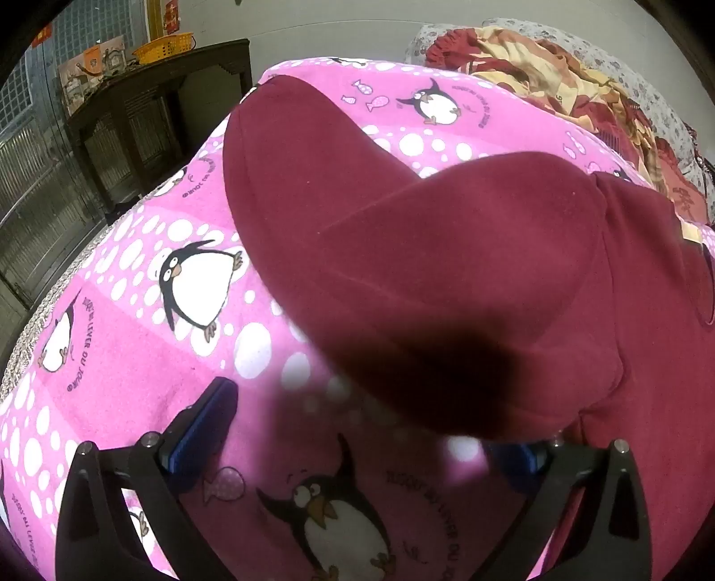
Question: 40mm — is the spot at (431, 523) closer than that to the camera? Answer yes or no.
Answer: No.

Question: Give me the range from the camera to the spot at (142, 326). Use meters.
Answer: 0.107m.

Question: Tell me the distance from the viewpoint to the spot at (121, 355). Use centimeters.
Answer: 9.7cm.

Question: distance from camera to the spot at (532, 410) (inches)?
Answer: 2.7in.

